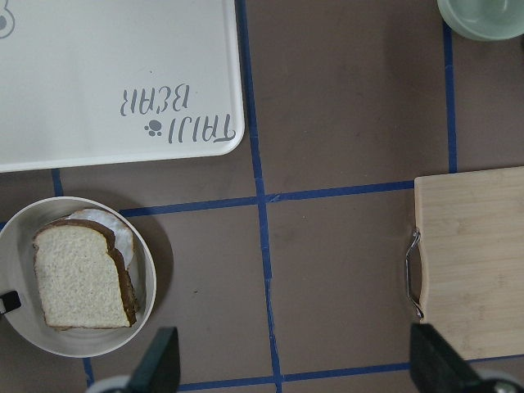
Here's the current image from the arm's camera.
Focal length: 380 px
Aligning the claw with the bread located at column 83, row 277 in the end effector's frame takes 8.7 in left and 2.6 in down.
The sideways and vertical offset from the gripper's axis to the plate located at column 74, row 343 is 9.9 in left and 6.3 in down.
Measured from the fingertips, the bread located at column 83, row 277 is 14.0 in away.
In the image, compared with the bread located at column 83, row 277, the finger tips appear lower.
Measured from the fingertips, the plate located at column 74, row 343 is 16.7 in away.
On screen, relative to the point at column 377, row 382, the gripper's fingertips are higher.
